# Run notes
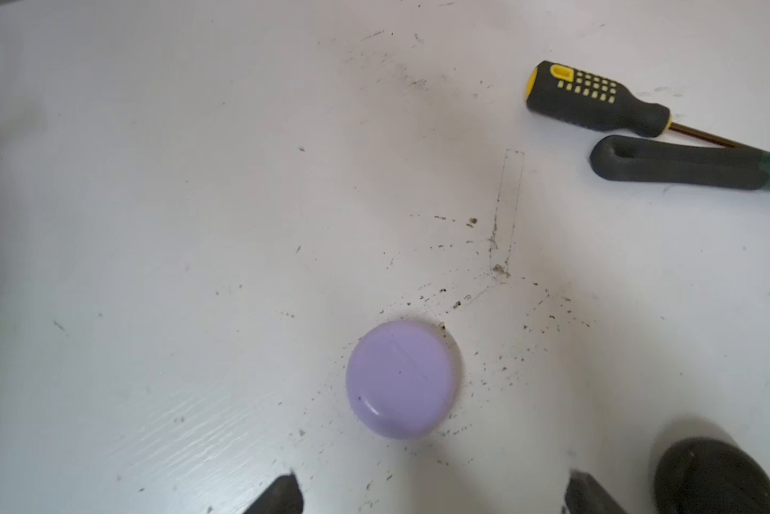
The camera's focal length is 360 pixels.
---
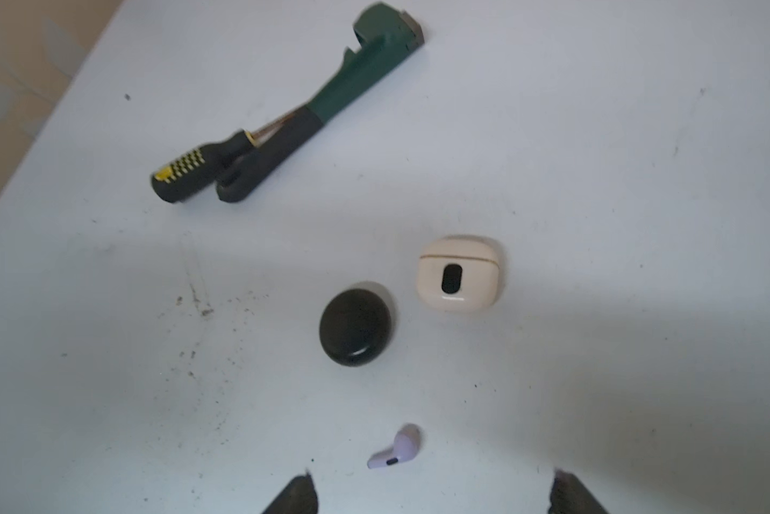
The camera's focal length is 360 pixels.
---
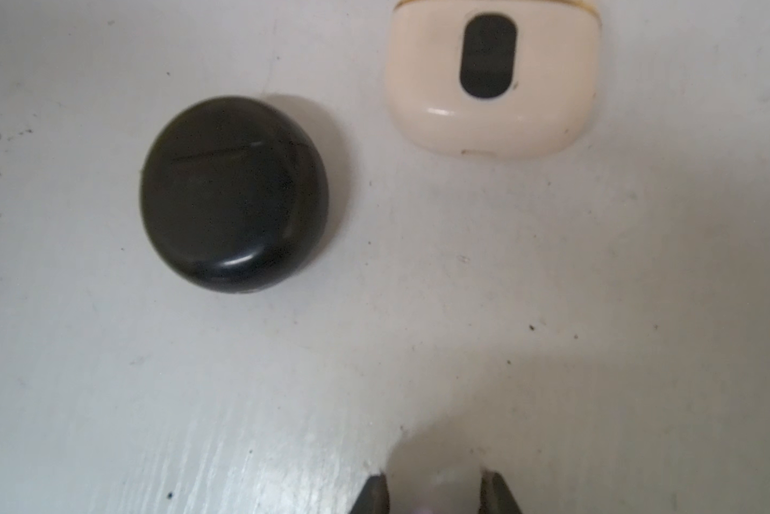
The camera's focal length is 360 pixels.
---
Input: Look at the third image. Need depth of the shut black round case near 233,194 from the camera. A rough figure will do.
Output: Estimated at 0.09 m.
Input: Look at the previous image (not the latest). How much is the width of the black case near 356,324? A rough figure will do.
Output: roughly 0.05 m
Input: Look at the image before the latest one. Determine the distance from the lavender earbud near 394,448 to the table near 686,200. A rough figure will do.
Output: Straight line: 0.24 m.
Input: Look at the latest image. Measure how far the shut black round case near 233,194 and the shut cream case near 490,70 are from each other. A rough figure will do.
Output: My estimate is 0.07 m.
